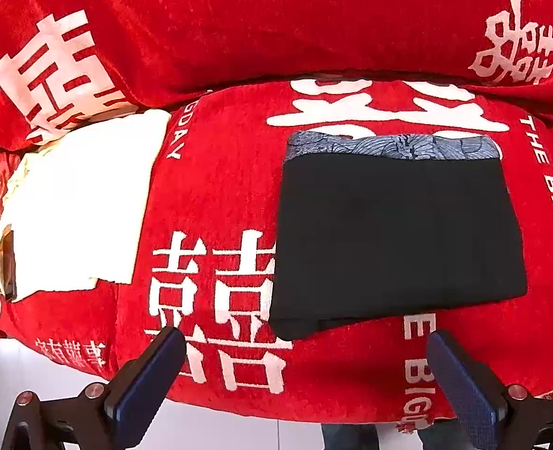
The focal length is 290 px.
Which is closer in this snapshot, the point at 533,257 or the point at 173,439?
the point at 533,257

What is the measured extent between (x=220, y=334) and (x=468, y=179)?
354mm

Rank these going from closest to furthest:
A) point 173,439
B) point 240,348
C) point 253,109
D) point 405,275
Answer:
point 405,275, point 240,348, point 253,109, point 173,439

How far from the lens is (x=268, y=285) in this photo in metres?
0.351

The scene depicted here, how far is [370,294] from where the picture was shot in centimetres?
25.5

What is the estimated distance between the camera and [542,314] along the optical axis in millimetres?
260

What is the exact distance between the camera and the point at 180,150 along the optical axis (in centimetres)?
47.0

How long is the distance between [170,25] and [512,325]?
66.2cm

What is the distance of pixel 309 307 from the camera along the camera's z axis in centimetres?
26.5

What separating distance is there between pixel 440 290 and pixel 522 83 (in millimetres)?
440

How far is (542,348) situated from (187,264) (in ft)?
1.747

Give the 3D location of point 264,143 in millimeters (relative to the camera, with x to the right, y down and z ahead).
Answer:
(-20, -124, 430)

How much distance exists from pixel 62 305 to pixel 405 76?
756 millimetres

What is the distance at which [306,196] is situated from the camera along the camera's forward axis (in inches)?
11.59

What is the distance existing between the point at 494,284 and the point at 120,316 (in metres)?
0.522

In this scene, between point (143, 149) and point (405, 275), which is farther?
point (143, 149)

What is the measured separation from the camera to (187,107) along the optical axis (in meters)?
0.518

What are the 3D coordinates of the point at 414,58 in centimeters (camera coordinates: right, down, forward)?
(21.3, -27.4, 37.0)

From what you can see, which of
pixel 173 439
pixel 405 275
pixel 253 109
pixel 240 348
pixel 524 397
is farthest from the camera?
pixel 173 439

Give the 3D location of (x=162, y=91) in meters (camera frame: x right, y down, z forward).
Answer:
(-0.227, -0.263, 0.495)

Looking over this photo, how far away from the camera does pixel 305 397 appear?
12.71 inches

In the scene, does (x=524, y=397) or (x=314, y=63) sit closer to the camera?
(x=524, y=397)

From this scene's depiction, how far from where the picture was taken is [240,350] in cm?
34.2
